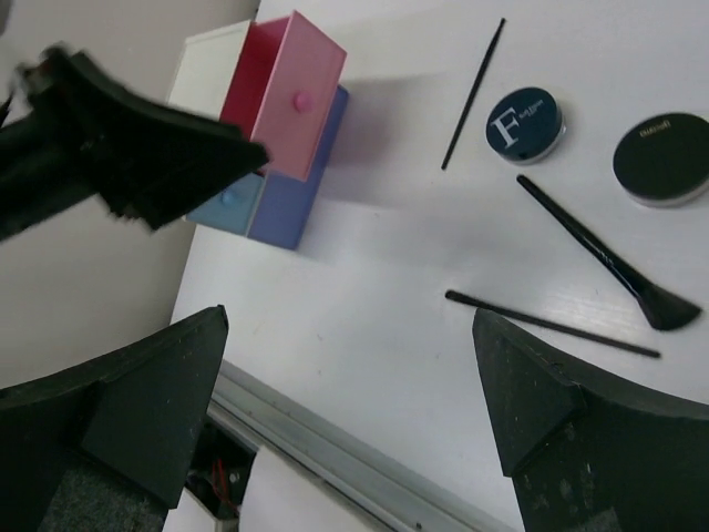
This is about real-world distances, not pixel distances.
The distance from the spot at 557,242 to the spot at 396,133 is 9.3in.
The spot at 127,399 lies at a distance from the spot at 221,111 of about 17.2in.
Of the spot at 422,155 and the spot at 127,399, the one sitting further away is the spot at 422,155.
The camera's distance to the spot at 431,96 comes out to 19.2in.
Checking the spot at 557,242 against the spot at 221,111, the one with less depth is the spot at 557,242.
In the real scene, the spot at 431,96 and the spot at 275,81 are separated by 6.9in, point to point.
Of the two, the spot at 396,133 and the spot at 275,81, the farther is the spot at 396,133.
